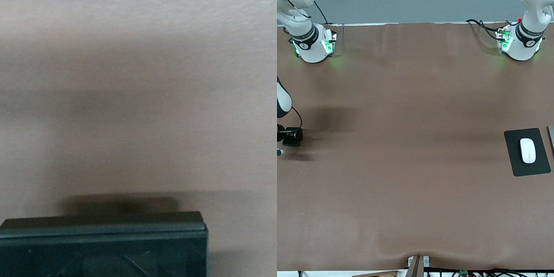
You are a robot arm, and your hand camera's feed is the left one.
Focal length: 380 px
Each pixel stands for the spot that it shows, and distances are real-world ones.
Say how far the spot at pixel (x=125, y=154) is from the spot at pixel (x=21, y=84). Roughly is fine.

approx. 49 millimeters

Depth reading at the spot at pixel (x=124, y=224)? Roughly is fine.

approx. 124 millimeters

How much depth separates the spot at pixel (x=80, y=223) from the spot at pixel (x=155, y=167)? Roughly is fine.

approx. 30 millimeters

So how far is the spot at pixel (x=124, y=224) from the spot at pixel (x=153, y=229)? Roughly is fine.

approx. 10 millimeters

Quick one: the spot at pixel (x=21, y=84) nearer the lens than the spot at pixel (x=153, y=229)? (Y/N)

N

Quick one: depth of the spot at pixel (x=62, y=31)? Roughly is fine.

approx. 141 millimeters

